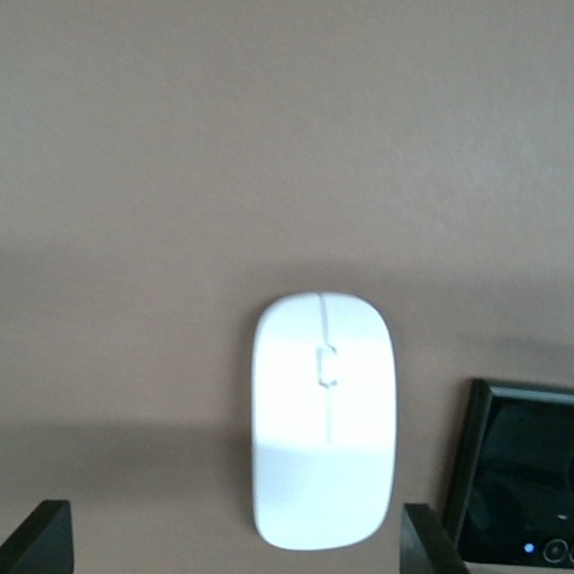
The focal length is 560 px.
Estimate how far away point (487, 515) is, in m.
0.246
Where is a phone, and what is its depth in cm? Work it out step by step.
Location: (540, 473)
Edge pixels: (515, 566), (556, 390)
Apparent size = √((556 - 515)² + (566 - 390)²) = 181 px
Real size ≈ 8.3 cm
Distance = focal length · real size / apparent size = 560 · 8.3 / 181 = 25.7 cm
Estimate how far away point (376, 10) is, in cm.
21.7
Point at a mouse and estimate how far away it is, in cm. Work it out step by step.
Location: (324, 418)
Edge pixels: (324, 294), (324, 550)
Apparent size = 550 - 294 = 256 px
Real size ≈ 10.8 cm
Distance = focal length · real size / apparent size = 560 · 10.8 / 256 = 23.6 cm
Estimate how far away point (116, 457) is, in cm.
23.6
